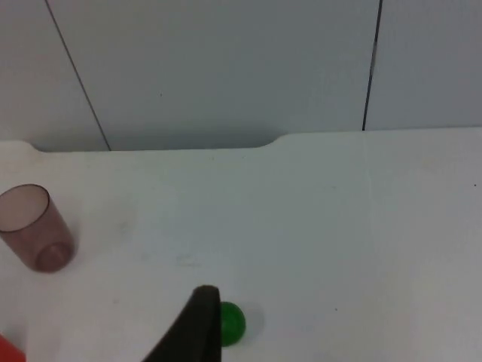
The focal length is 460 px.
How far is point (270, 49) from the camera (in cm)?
59.6
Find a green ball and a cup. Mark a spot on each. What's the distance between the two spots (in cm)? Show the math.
Green ball: pixel (231, 323), depth ≈ 46.6 cm
Cup: pixel (35, 228), depth ≈ 50.9 cm
Gap across the image ≈ 23.6 cm
Depth gap = 50.9 - 46.6 = 4.3 cm
Total distance = √(gap across the image² + depth gap²) = √(23.6² + 4.3²) = 24.0 cm
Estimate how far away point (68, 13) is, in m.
0.574
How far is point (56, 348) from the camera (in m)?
0.509
